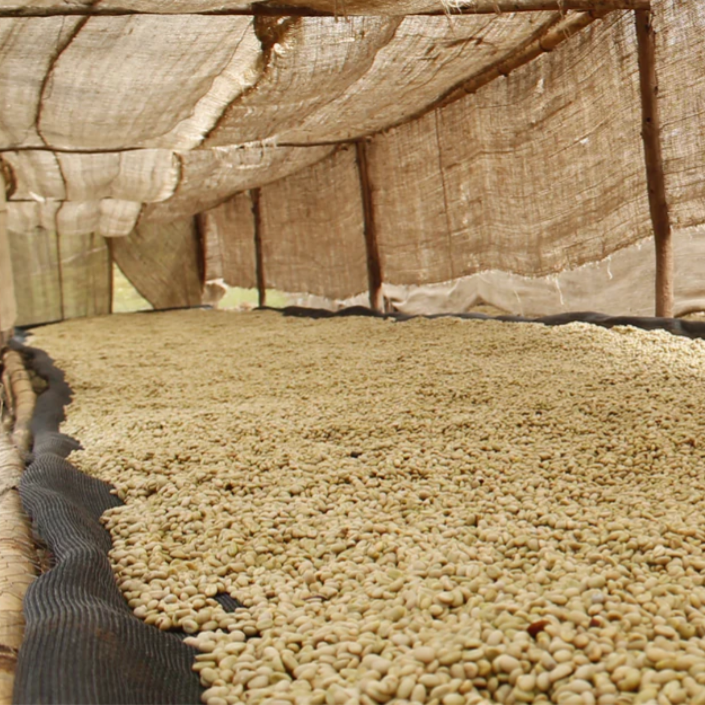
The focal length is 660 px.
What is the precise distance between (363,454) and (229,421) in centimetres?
64

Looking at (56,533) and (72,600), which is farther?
(56,533)

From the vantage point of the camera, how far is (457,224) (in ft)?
15.4

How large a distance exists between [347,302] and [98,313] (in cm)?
427

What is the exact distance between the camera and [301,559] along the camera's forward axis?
4.61ft

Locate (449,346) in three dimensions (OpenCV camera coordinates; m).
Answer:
(0.49, -0.03, 3.38)

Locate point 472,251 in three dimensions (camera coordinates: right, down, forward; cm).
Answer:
(83, -70, 461)

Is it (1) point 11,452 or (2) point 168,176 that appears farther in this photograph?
(2) point 168,176

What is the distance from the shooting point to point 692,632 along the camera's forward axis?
3.29 ft

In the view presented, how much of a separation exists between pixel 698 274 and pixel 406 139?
246 cm

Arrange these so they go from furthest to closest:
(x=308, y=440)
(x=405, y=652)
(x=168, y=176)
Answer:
(x=168, y=176) → (x=308, y=440) → (x=405, y=652)

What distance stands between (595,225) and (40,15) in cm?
277

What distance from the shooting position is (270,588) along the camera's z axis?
1297mm

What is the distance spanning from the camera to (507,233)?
427 centimetres

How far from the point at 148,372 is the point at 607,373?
2292 mm

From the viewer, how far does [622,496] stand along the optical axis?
1.54m

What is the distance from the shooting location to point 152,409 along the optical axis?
2738 mm

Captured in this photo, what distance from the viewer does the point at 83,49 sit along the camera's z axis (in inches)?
103

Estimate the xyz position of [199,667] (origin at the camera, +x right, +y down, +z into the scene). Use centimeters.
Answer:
(-25, 51, 107)

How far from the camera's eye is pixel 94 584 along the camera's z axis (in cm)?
124

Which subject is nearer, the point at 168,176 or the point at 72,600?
the point at 72,600

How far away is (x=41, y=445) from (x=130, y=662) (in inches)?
52.9

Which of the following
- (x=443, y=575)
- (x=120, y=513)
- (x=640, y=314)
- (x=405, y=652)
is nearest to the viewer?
(x=405, y=652)
